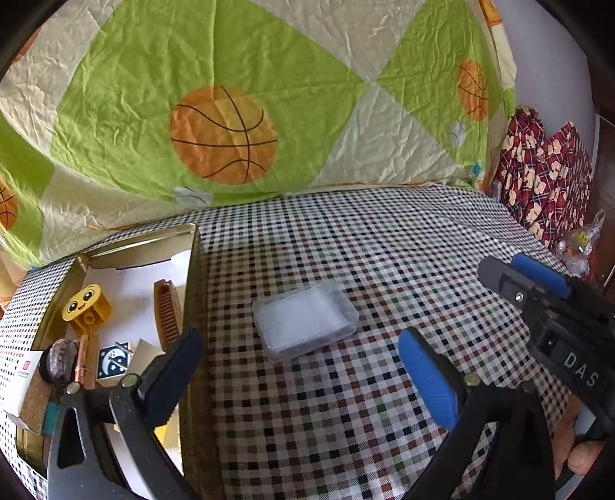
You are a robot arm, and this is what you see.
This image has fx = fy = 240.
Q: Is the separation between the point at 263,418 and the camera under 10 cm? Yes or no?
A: No.
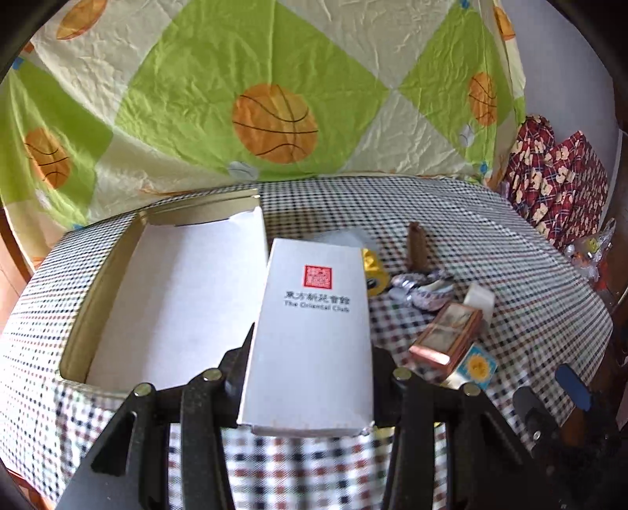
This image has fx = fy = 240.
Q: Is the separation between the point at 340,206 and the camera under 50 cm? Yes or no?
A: Yes.
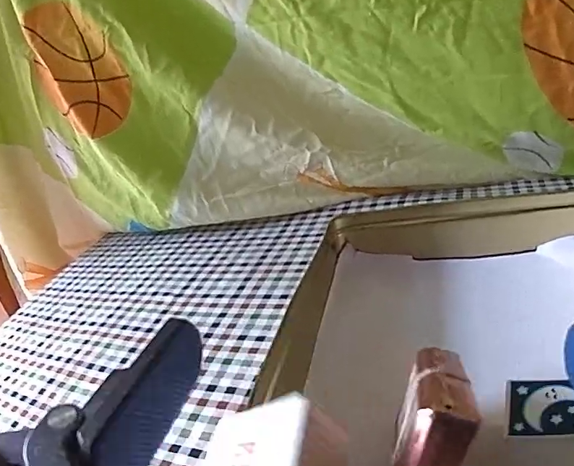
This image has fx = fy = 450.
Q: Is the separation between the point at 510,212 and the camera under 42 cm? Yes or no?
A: Yes.
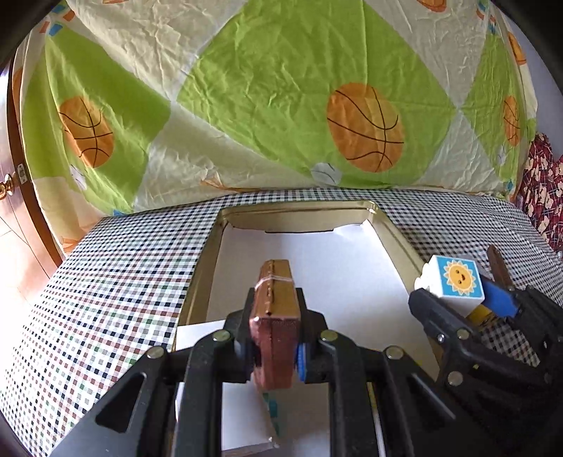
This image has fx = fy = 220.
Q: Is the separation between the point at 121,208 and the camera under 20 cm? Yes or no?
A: No.
